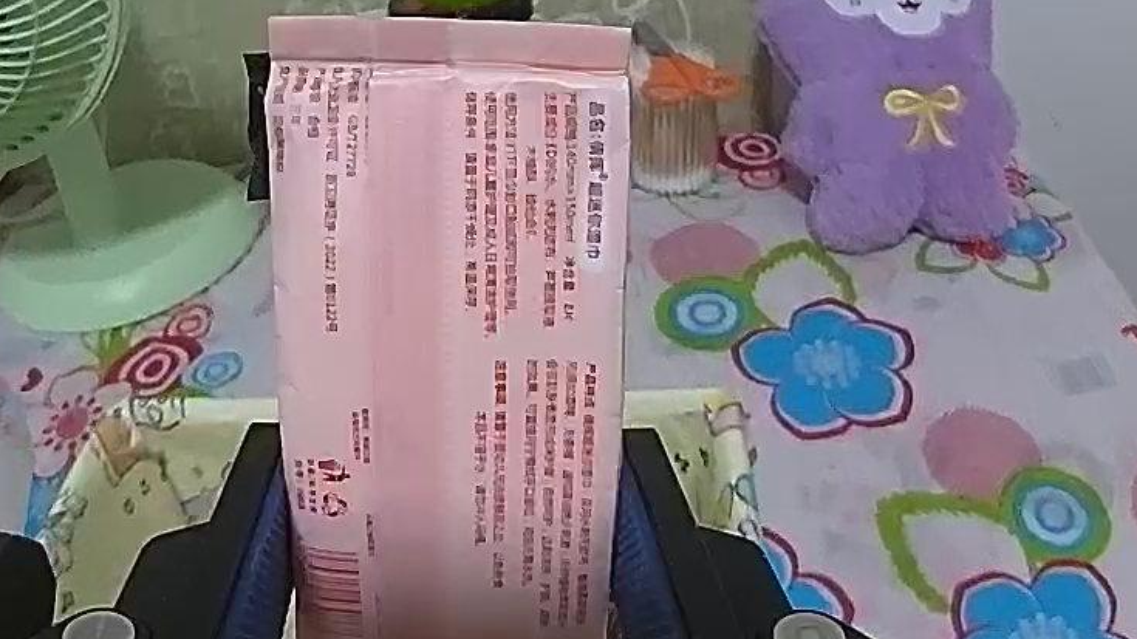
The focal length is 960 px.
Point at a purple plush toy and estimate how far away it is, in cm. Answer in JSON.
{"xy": [874, 2], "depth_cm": 46.1}
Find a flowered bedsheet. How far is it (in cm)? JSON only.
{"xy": [995, 477], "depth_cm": 33.0}
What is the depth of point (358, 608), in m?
0.11
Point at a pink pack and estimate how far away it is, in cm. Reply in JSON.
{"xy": [444, 163], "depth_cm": 9.9}
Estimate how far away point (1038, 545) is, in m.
0.30
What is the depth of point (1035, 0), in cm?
54.3
